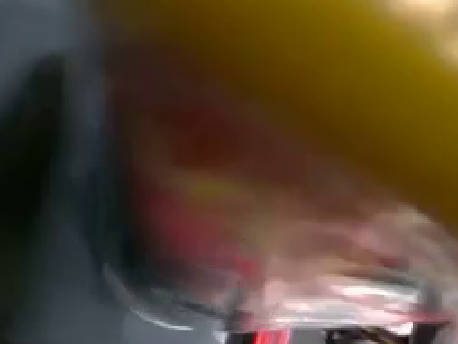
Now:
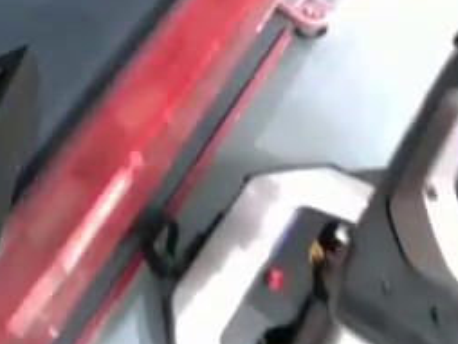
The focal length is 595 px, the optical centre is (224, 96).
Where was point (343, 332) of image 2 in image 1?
out of view
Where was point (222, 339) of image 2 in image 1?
out of view
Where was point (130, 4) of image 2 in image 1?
out of view
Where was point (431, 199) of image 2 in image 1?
out of view
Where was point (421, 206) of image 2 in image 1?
out of view
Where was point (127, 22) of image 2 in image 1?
out of view
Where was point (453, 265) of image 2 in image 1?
out of view
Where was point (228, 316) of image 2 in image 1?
out of view
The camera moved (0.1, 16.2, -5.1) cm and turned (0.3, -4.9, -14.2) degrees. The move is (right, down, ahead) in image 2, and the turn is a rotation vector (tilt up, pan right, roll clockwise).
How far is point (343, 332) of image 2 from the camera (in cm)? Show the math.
Same point in image 1: out of view, so can't triangulate
Depth ~ 30.6 cm
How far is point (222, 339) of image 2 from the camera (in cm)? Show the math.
Same point in image 1: out of view, so can't triangulate
Depth ~ 93.0 cm
